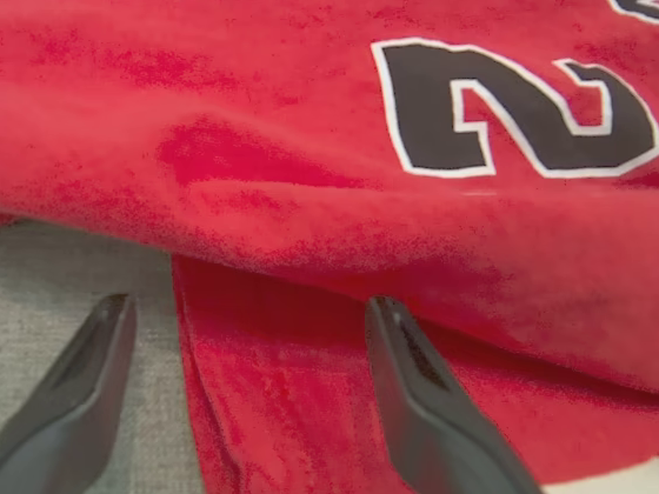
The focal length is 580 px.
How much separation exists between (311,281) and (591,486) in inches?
2.79

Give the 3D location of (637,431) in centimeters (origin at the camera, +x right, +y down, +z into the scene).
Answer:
(6.5, 3.9, 12.9)

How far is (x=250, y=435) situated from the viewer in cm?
10.2

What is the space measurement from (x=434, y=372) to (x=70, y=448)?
0.05m

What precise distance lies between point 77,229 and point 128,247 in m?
0.01

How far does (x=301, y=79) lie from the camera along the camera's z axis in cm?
15.5

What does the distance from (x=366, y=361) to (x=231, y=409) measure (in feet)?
0.10

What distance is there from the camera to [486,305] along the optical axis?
0.12 metres

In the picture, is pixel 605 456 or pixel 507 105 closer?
pixel 605 456

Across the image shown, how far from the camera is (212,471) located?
0.10 metres

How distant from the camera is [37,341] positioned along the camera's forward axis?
0.345 ft

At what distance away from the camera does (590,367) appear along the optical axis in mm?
126

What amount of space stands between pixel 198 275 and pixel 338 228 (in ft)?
0.12

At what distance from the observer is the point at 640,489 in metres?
0.12

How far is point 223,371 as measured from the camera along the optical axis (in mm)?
109

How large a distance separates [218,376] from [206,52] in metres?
0.09

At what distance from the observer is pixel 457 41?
17.8 cm

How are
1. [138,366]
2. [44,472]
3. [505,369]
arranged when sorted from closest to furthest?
[44,472]
[138,366]
[505,369]

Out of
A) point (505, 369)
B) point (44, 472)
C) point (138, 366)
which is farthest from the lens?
point (505, 369)

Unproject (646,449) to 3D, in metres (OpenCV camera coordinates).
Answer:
(0.066, 0.043, 0.128)

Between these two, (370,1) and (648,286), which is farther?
(370,1)

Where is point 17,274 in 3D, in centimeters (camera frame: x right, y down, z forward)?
(-6.7, 0.5, 11.4)

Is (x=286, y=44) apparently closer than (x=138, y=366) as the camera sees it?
No
